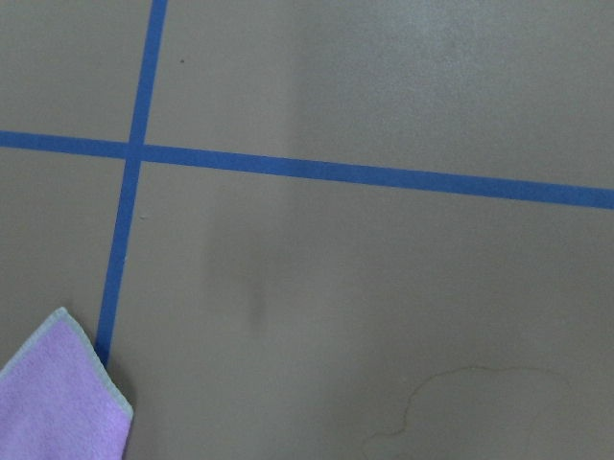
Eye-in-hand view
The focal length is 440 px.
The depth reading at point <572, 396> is 21.9 cm.
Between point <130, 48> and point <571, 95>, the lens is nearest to point <571, 95>.
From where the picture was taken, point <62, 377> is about 25.3 cm away.
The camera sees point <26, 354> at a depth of 26.2 cm.
